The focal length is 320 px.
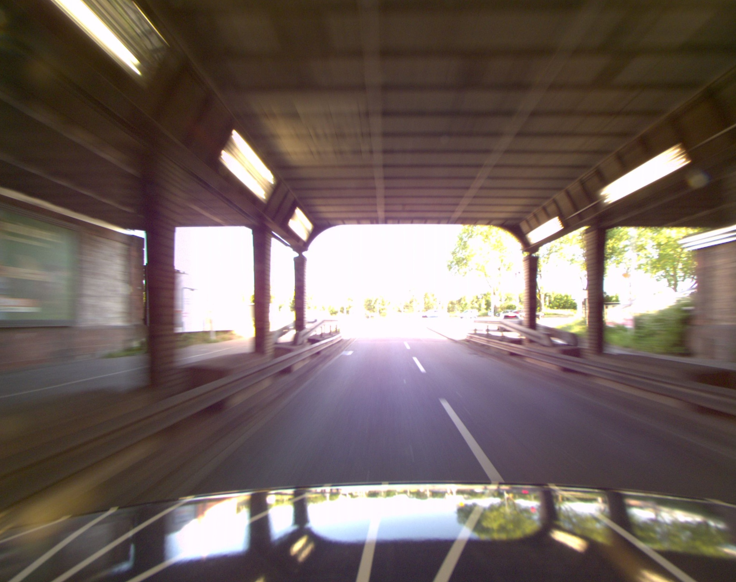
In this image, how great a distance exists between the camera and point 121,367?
31.5ft

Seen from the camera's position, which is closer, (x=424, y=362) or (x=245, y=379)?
(x=245, y=379)

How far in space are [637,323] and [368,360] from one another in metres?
12.9

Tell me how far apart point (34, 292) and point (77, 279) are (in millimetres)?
1160

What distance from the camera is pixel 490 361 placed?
38.4 feet

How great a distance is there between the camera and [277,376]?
6.93 m

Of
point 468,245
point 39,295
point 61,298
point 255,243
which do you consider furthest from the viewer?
point 468,245

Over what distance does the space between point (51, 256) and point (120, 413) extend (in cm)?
868

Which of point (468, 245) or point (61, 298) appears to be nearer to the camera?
point (61, 298)

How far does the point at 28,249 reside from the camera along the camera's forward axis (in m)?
8.70

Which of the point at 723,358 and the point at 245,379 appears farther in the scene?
the point at 723,358

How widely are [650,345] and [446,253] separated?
64.8 meters

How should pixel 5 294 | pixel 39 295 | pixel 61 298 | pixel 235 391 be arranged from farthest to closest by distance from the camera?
pixel 61 298, pixel 39 295, pixel 5 294, pixel 235 391

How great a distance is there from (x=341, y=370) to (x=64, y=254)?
27.2 ft

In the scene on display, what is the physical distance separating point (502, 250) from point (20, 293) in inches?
3025

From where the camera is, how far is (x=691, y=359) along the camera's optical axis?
10.6 metres

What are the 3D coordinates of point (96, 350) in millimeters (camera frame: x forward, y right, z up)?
(10327, -8265, -1869)

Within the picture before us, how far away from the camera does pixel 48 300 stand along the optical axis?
907 cm

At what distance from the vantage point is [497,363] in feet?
35.9

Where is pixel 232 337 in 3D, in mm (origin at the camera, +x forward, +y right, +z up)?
(18061, -7300, -2599)

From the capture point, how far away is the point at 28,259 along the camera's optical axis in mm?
8665

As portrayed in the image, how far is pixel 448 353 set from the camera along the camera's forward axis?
47.2 feet

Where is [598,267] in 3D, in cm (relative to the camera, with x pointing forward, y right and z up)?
(715, 527, 52)
